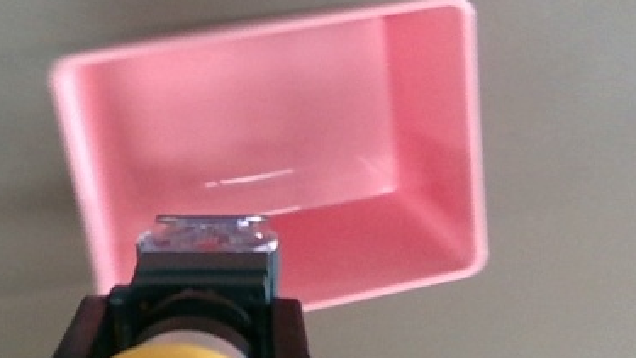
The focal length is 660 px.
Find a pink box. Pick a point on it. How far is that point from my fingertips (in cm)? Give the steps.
Where the fingertips would meet: at (195, 338), depth ≈ 16.4 cm
Pink box: at (329, 123), depth ≈ 30.8 cm
Ahead = object depth - fingertip depth = 30.8 - 16.4 = 14.4 cm
Right of the fingertips ≈ 5.4 cm
Down from the fingertips ≈ -4.9 cm
Total distance = √(ahead² + right² + down²) = √(14.4² + 5.4² + (-4.9)²) = 16.1 cm
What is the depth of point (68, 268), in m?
0.306
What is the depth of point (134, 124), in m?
0.294
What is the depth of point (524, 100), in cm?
32.0
